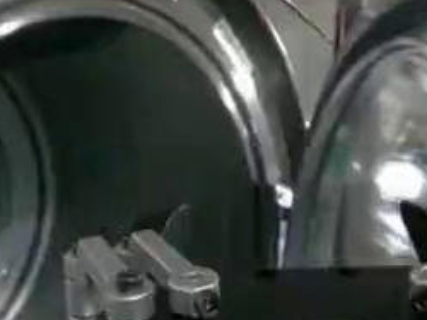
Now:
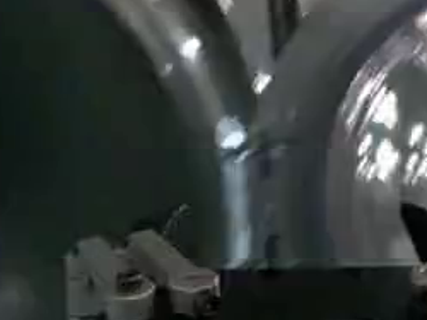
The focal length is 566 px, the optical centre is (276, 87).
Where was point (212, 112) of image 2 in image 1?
[272, 176]
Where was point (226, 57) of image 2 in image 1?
[290, 133]
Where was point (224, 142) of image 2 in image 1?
[277, 203]
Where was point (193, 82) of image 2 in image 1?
[261, 150]
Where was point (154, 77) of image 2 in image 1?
[230, 141]
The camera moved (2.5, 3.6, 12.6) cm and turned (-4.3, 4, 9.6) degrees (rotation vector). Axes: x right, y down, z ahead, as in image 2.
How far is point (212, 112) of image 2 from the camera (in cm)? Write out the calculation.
In image 1: (272, 176)
Lens distortion: small
Corrected for the turn = (272, 176) rotated by (4.3, -4, -9.6) degrees = (244, 136)
Disparity in x = 244 − 212 = 32 px
Pixels from centre = 244 − 276 = -32 px
Depth = (focal length × move right − pixels from centre × move ahead) ÷ disparity = (566 × 2.5 − (-32) × 12.6) ÷ 32 = (1415 − (-403.2)) ÷ 32 = 1818.2 ÷ 32 = 56.8 cm
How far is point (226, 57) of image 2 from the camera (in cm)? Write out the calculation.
In image 1: (290, 133)
Lens distortion: small
Corrected for the turn = (290, 133) rotated by (4.3, -4, -9.6) degrees = (255, 91)
Disparity in y = 91 − 57 = 34 px
Pixels from centre = 91 − 87 = 4 px
Depth = (focal length × move down − pixels from centre × move ahead) ÷ disparity = (566 × 3.6 − 4 × 12.6) ÷ 34 = (2037.6 − 50.4) ÷ 34 = 1987.2 ÷ 34 = 58.4 cm
